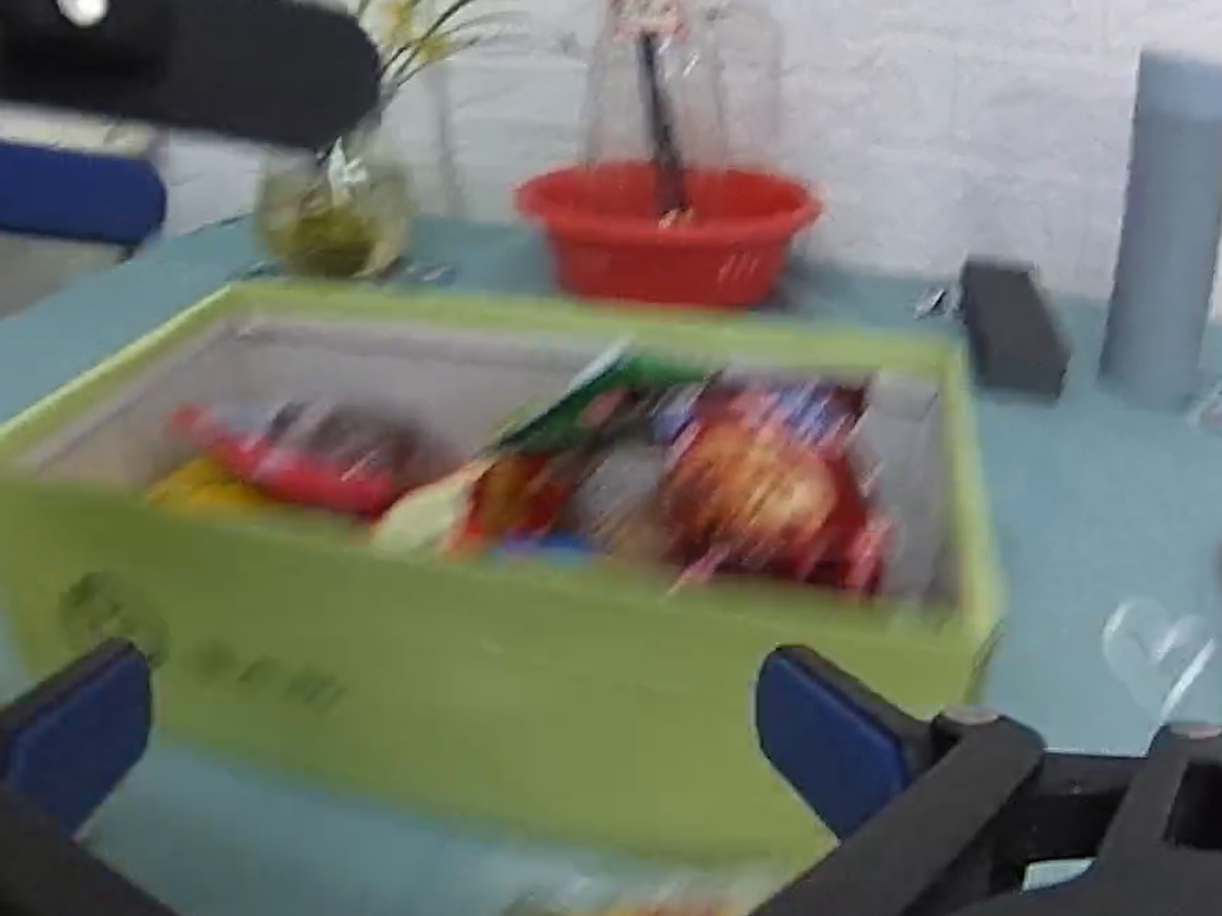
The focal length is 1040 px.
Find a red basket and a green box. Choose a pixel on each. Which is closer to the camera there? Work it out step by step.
Red basket: pixel (680, 255), depth ≈ 55.9 cm
Green box: pixel (541, 699), depth ≈ 23.4 cm
Comparison: 23.4 < 55.9
Answer: green box
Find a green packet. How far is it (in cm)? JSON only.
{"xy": [611, 399], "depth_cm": 30.3}
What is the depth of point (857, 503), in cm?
24.4
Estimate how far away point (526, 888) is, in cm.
24.6
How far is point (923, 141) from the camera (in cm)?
62.9
